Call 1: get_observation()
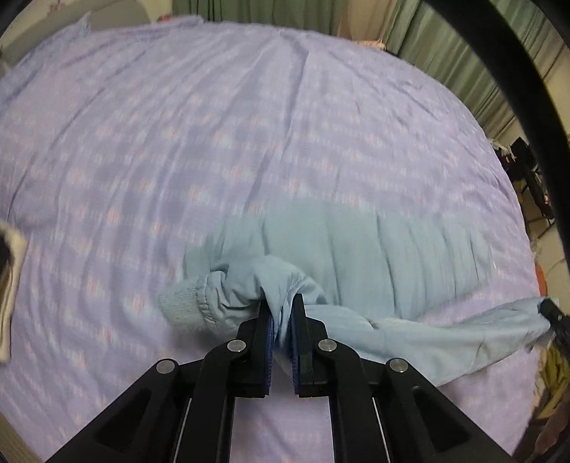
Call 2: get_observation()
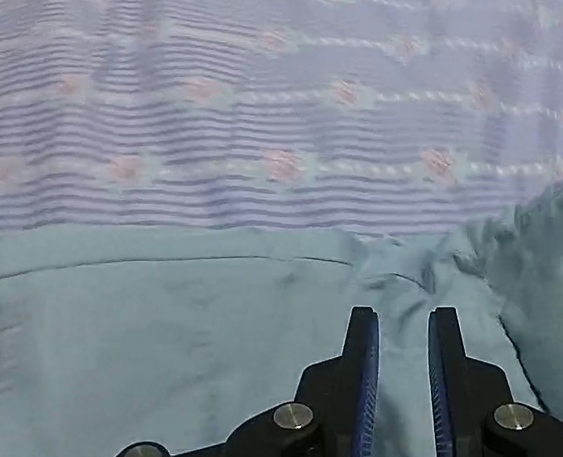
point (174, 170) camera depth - 26.2 cm
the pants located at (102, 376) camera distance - 14.3 cm
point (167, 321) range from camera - 15.4 cm
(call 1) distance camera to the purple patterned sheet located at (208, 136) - 33.4 cm
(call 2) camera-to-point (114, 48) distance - 30.2 cm
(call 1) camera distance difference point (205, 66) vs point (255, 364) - 38.1 cm
